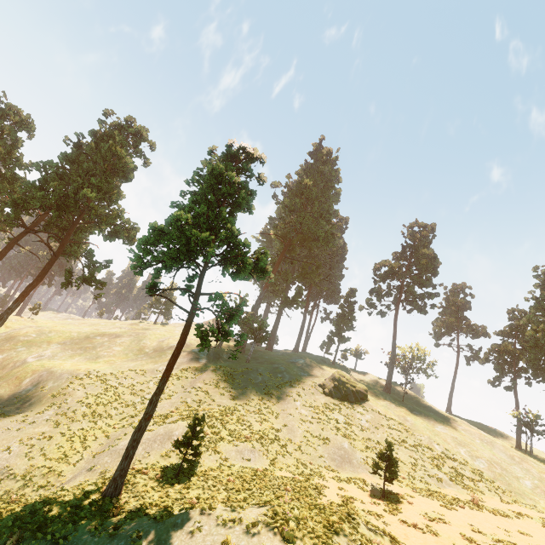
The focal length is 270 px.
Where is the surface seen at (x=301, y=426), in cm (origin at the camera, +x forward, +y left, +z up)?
(2700, -283, -1523)

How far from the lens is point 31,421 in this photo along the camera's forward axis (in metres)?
23.0

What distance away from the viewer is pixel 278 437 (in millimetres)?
24422

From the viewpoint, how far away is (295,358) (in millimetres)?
46219

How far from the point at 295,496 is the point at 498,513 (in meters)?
17.3

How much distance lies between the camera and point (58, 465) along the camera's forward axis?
63.6 feet

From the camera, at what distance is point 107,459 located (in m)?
18.3

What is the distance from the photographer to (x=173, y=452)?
63.3 ft

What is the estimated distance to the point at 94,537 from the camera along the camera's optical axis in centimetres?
1117

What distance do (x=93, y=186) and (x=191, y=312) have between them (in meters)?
25.8

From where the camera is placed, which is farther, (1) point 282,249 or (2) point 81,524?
(1) point 282,249

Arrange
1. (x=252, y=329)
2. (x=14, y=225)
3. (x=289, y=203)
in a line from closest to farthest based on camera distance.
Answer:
1. (x=14, y=225)
2. (x=252, y=329)
3. (x=289, y=203)

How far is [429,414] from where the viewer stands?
39.5m

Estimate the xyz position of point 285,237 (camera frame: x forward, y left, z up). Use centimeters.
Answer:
(5950, -288, 772)

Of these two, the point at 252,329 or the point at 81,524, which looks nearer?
the point at 81,524

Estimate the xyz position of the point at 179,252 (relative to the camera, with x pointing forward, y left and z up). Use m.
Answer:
(16.52, 5.65, 1.21)

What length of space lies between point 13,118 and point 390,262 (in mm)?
61055

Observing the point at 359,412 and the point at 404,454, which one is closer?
the point at 404,454

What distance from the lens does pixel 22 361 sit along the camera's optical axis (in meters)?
33.9

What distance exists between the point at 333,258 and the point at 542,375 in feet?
134

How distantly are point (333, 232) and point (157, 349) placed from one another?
38.2 m

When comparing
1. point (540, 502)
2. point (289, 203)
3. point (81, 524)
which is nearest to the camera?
point (81, 524)

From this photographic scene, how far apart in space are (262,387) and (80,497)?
21.4 meters
